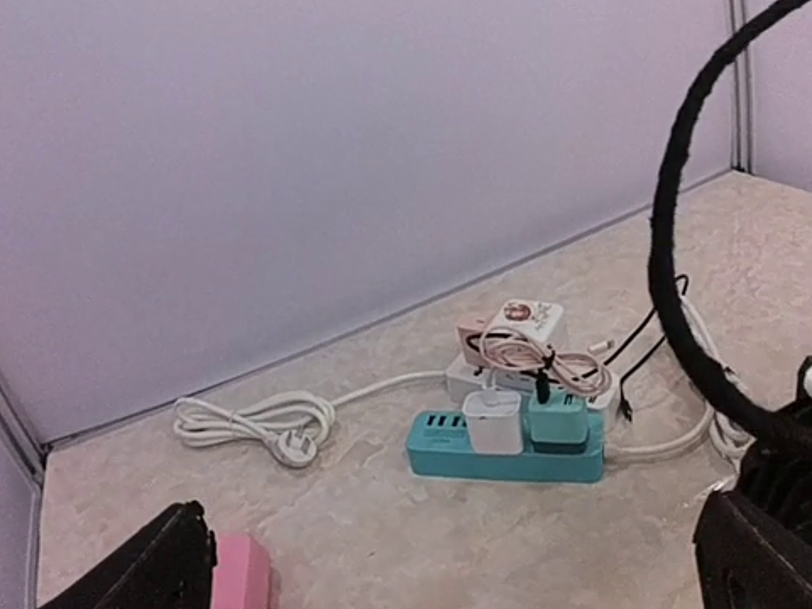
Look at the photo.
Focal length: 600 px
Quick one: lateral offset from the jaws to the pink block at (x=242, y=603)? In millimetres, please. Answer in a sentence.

The TCP must translate sideways to align with the pink block at (x=242, y=603), by 132 mm to the left.

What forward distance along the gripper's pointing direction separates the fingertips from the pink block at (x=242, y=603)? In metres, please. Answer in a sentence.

Depth-wise, along the approach, the pink block at (x=242, y=603) lies in front of the fingers by 0.127 m.

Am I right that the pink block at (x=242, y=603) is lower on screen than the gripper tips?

Yes.

